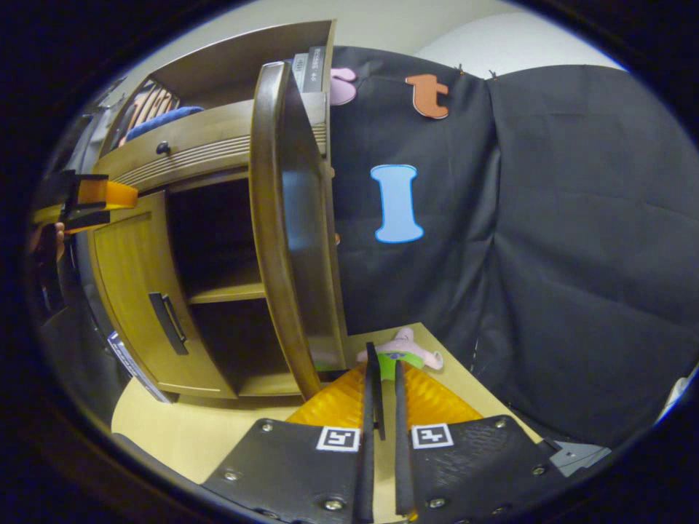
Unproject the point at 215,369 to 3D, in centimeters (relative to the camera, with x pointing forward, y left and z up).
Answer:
(37.7, 28.6, -24.3)

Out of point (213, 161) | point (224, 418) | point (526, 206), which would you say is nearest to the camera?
point (213, 161)

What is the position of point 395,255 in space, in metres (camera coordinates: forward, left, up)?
(0.788, -0.158, 0.024)

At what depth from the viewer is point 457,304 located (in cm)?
88.0

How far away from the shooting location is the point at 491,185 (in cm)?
76.0

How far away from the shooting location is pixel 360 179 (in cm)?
70.8

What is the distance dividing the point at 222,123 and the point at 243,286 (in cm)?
30.9

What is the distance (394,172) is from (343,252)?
0.344m

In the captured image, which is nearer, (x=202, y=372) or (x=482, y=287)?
(x=202, y=372)

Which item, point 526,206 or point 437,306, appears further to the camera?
point 437,306

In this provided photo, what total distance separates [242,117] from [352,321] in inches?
30.15

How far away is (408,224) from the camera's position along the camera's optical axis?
0.761 metres

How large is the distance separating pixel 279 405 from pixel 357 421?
0.541m

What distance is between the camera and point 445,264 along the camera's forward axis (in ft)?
2.746

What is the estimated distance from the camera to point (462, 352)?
959 millimetres

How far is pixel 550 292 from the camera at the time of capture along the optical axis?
56.9 centimetres

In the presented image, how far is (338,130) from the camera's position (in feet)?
2.166

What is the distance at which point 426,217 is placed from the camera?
77.3 centimetres

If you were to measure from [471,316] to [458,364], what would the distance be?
0.441 meters

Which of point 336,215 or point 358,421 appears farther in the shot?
point 336,215

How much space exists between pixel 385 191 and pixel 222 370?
72.6 cm

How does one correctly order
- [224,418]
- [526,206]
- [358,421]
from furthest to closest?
[526,206]
[224,418]
[358,421]

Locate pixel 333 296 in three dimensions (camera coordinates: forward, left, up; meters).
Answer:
(0.367, 0.027, -0.062)
